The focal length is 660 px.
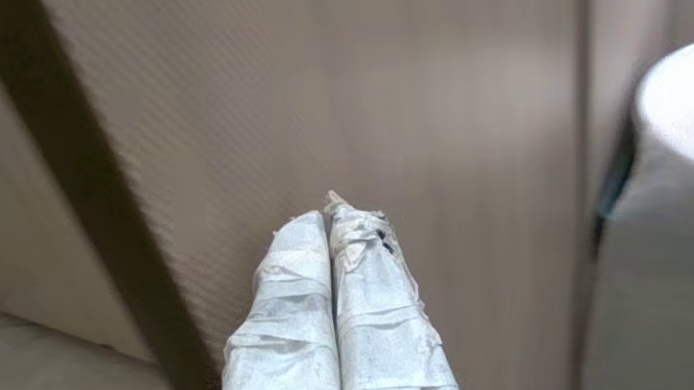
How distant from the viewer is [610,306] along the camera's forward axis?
610 millimetres

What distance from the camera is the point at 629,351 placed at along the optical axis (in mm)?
624

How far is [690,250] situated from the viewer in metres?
0.560

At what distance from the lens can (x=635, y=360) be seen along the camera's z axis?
627 millimetres

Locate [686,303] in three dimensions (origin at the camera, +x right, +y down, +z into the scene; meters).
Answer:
(0.281, 0.092, 0.574)

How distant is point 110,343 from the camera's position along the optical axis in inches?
46.84

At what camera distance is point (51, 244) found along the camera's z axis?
41.08 inches

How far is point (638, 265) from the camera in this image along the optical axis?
22.90 inches

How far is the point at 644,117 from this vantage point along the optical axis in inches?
24.32

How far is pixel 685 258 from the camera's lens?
56.3cm

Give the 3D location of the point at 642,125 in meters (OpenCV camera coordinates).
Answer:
(0.257, -0.059, 0.618)

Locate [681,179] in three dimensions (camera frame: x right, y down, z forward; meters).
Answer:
(0.271, -0.011, 0.572)
